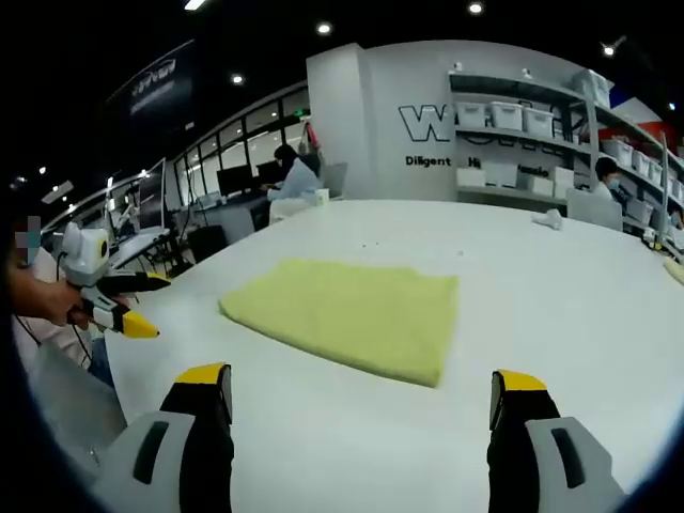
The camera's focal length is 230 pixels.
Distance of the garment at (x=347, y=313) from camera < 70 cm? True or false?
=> true
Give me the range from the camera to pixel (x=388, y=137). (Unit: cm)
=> about 234.8 cm
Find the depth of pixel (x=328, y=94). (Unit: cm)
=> about 212.0 cm
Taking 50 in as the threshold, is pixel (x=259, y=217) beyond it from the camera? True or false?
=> true
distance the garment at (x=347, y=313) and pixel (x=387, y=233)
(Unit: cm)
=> about 35.4 cm
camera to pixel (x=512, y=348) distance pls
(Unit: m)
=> about 0.212 m
